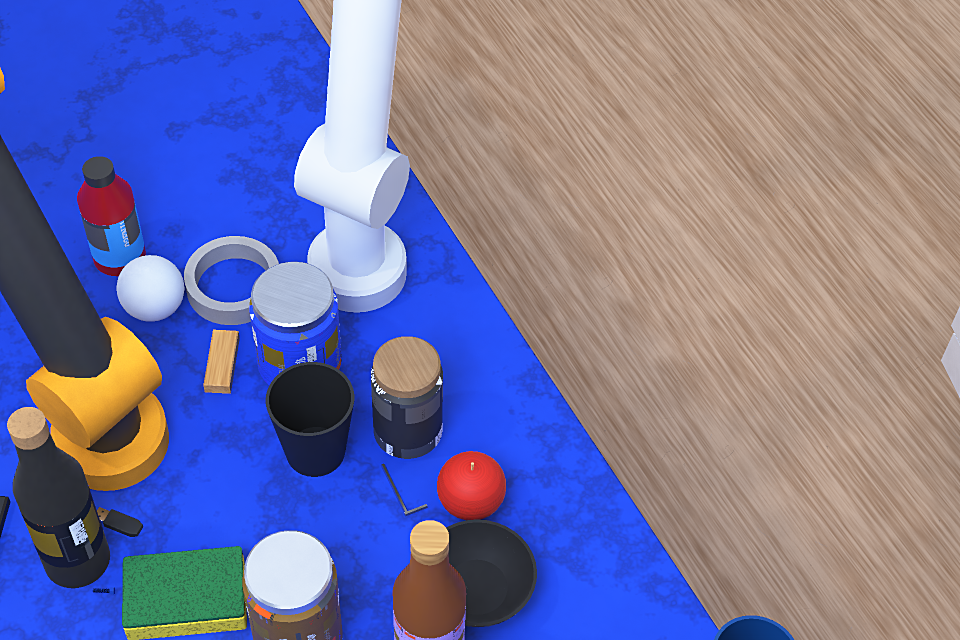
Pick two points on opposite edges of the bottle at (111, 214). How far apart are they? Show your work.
Actual size ≈ 5.2 cm
Opposite edges: (83, 222), (135, 209)
Size in pixels = √((135 - 83)² + (222 - 209)²) = 54 px
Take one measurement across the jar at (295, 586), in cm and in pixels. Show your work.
Actual size ≈ 7.8 cm
Opposite edges: (243, 591), (337, 582)
Size in pixels = √((337 - 243)² + (591 - 582)²) = 94 px
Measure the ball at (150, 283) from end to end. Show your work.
Actual size ≈ 6.5 cm
Opposite edges: (150, 255), (150, 321)
Size in pixels = 321 - 255 = 66 px
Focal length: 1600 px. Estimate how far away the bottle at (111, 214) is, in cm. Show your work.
Distance = focal length × actual size / size in pixels = 1600 × 5.2 / 54 = 154.1 cm
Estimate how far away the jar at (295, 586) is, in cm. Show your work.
Distance = focal length × actual size / size in pixels = 1600 × 7.8 / 94 = 132.8 cm
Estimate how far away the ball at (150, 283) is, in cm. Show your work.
Distance = focal length × actual size / size in pixels = 1600 × 6.5 / 66 = 157.6 cm
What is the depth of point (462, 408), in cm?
157.3
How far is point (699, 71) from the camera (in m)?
2.80
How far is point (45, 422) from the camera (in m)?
1.28
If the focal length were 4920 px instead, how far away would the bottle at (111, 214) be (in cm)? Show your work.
Distance = focal length × actual size / size in pixels = 4920 × 5.2 / 54 = 473.8 cm
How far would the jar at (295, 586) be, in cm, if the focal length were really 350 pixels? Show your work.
Distance = focal length × actual size / size in pixels = 350 × 7.8 / 94 = 29.0 cm
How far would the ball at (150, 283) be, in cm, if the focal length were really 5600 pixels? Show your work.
Distance = focal length × actual size / size in pixels = 5600 × 6.5 / 66 = 551.5 cm
